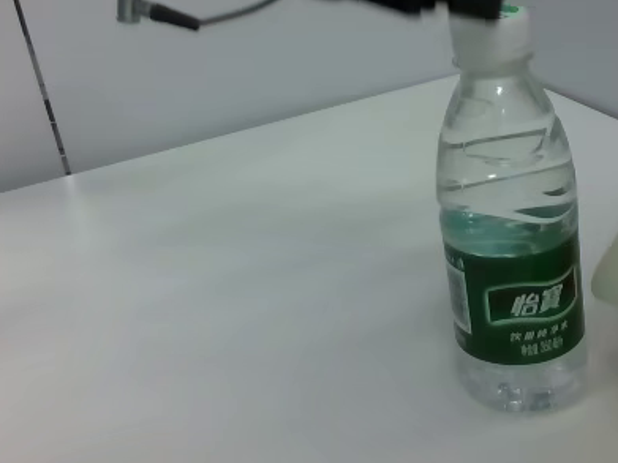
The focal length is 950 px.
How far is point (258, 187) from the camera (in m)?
0.73
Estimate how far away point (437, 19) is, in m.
0.89
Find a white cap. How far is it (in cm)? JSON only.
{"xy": [487, 45], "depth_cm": 36.8}
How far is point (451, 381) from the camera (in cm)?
46.1
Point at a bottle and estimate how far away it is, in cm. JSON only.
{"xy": [504, 163], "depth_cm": 38.1}
